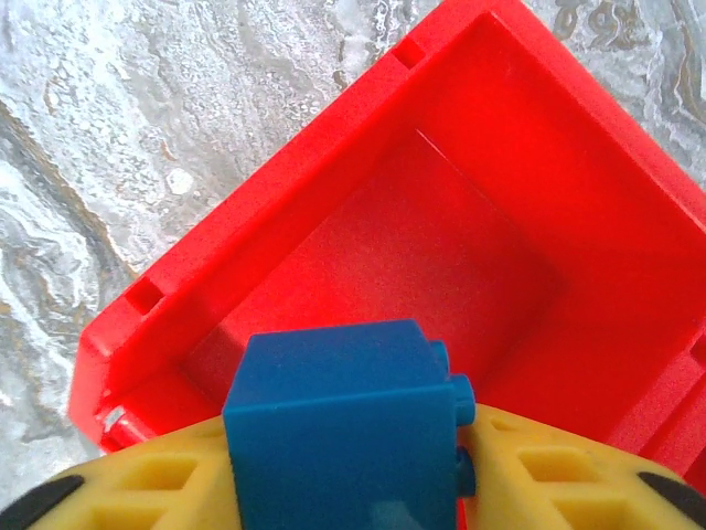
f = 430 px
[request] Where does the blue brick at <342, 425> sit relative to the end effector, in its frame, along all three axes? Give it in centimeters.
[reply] Left: 0.3 centimeters; up: 1.6 centimeters; back: 1.5 centimeters
